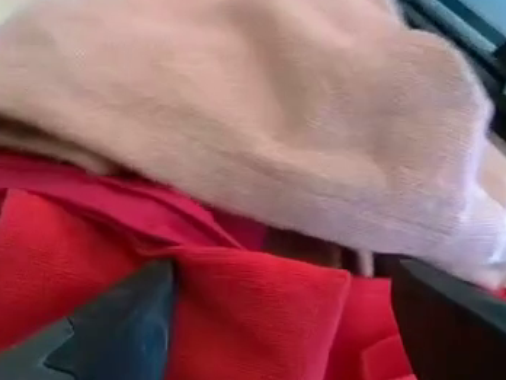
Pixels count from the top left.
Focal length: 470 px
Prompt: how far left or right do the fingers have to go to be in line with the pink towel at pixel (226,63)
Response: 0.6 inches to the left

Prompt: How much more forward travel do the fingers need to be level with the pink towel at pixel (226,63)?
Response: around 1.8 inches

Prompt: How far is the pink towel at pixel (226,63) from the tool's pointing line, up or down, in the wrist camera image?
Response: 1.7 inches up

